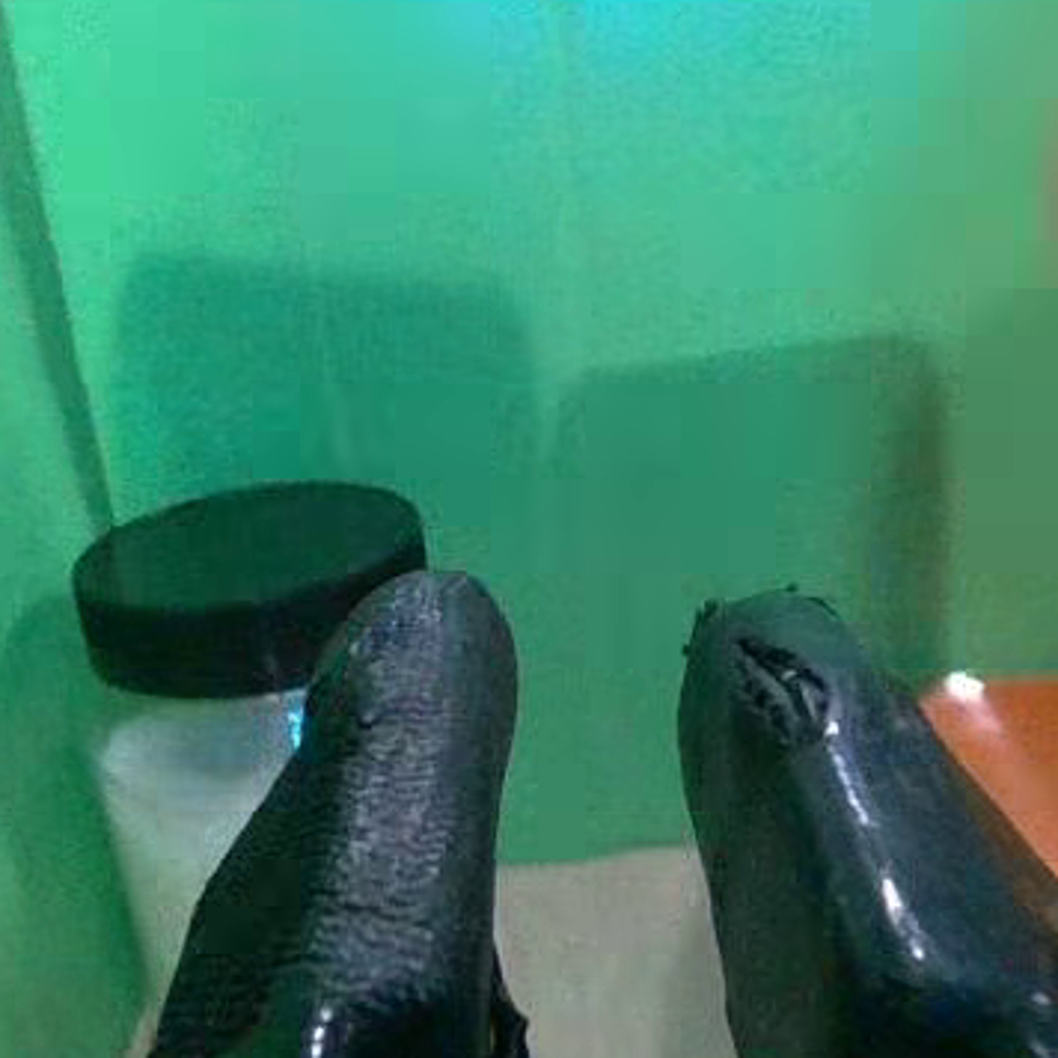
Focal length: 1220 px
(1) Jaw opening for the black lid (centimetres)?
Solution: Around 9.9 centimetres
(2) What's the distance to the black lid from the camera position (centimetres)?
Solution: Around 33.5 centimetres
